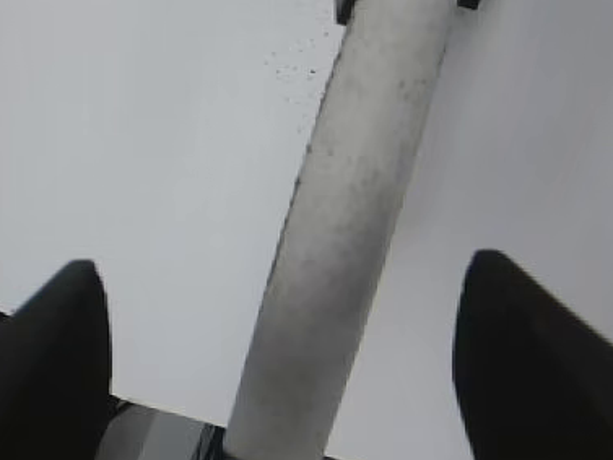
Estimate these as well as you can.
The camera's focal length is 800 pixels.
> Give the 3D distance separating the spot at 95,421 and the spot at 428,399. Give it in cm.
The distance separating the spot at 95,421 and the spot at 428,399 is roughly 22.2 centimeters.
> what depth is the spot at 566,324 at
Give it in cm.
The distance from the camera to the spot at 566,324 is 9.8 centimeters.
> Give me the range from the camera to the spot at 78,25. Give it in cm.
From the lens, the spot at 78,25 is about 25.7 centimeters away.
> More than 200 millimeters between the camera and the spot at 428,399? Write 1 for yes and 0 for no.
1
